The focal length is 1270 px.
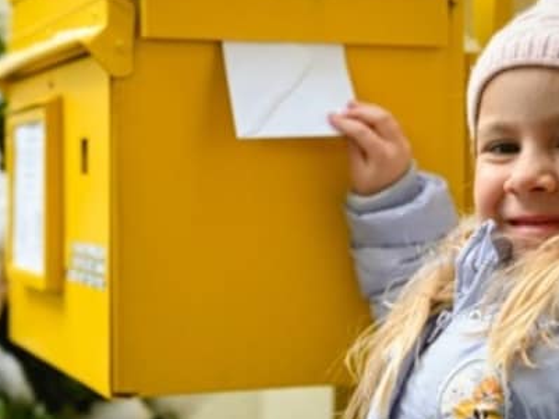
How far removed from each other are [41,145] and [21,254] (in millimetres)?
210

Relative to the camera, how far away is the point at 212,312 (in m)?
1.34

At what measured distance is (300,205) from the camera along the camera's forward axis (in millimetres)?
1372

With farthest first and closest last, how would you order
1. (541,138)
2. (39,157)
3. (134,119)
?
1. (39,157)
2. (134,119)
3. (541,138)

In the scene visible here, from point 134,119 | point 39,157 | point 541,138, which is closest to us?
point 541,138

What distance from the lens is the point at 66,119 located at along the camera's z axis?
4.81 feet

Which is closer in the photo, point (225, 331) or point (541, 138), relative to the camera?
point (541, 138)

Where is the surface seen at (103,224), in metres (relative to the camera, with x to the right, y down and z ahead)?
(-0.18, 0.02, 1.31)

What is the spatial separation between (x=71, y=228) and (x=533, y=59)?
2.18 feet

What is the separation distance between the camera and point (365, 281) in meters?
1.37

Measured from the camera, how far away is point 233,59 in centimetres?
133

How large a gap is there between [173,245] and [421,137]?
32cm

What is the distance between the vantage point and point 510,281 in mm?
953

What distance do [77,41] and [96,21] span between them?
29 millimetres

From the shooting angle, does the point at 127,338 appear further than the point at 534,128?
Yes

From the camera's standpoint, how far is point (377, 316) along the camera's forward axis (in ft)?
4.56

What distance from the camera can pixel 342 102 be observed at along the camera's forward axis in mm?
1361

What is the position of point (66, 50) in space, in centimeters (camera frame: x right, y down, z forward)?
(-24, -18, 140)

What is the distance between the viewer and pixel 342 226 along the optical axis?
4.56 ft

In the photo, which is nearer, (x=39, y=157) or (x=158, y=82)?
(x=158, y=82)

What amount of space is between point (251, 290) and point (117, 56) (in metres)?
0.29

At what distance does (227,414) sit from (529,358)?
2.35 m

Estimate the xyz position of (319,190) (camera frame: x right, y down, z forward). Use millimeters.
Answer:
(44, -21, 1379)
